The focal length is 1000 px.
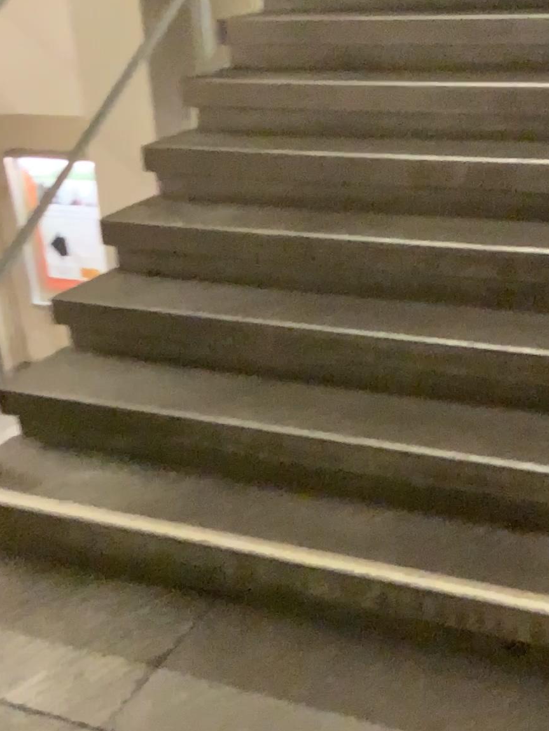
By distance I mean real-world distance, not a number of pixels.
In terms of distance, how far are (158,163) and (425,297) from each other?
108cm

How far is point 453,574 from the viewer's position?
209cm

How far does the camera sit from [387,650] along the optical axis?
2119 millimetres

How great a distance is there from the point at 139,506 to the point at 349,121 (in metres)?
1.51

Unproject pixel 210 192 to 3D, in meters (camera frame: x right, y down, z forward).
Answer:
(-0.20, -0.54, 3.23)

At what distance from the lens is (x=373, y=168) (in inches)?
119

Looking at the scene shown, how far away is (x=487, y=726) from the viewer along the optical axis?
188 centimetres

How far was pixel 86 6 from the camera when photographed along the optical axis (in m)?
4.62

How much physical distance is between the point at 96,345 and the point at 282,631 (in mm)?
1132

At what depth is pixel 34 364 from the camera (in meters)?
2.84

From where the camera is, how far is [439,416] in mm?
2440

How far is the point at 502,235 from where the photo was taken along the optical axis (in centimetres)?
272

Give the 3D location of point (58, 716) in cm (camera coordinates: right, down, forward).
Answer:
(-43, 71, 201)

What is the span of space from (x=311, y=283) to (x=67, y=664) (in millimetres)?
1255

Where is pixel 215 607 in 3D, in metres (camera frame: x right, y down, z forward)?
(-0.14, 0.56, 2.31)

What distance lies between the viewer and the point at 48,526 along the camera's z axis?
8.27 feet

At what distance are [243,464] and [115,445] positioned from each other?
38 cm

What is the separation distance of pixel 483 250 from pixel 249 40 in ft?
4.73
